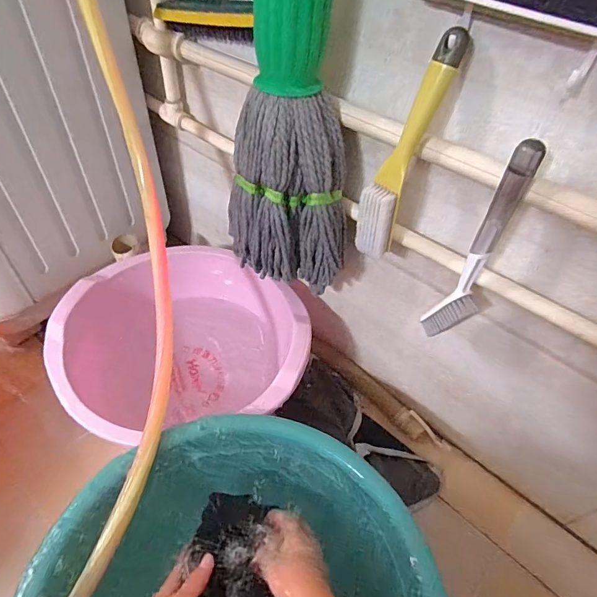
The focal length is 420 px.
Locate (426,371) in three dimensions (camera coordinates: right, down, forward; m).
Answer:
(0.207, 0.120, 0.678)

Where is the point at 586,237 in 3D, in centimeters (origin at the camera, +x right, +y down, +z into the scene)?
(27.6, -5.8, 41.3)

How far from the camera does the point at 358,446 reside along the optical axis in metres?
0.688

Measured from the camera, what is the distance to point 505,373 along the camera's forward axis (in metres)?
0.579

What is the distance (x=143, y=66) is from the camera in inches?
27.88

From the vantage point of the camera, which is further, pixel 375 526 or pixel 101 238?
pixel 101 238

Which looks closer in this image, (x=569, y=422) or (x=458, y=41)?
(x=458, y=41)

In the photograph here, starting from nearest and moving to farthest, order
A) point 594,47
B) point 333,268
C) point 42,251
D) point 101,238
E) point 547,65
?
1. point 594,47
2. point 547,65
3. point 333,268
4. point 42,251
5. point 101,238

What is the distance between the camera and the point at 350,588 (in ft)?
1.456

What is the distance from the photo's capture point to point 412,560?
1.452ft

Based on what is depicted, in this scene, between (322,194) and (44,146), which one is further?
(44,146)

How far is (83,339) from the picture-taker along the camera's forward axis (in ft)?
2.242

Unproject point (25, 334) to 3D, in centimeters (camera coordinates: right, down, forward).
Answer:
(-54.3, 7.2, 79.9)

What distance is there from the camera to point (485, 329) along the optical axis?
1.826 ft

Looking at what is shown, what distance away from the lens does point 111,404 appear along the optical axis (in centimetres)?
70.6

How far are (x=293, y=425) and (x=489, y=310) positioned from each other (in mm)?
293

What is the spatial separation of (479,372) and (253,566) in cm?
39.9

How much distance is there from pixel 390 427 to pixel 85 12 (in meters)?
0.747

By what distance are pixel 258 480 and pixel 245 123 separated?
0.424m

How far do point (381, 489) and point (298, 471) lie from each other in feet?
0.337

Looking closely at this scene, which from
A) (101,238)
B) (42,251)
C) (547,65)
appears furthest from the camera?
(101,238)

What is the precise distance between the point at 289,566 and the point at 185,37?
0.701 metres

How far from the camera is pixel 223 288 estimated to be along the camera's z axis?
0.788 m
